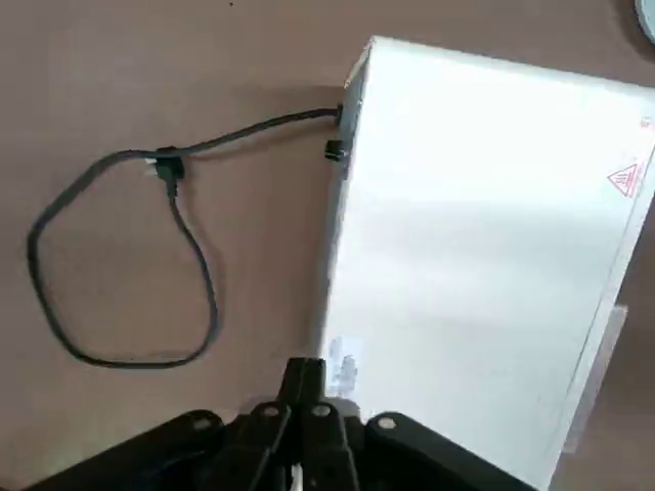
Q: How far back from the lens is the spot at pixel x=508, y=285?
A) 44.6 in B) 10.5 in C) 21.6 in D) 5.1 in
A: B
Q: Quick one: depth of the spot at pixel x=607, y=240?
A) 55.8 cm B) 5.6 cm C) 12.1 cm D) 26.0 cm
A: D
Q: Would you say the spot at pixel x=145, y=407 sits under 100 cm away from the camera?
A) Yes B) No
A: A
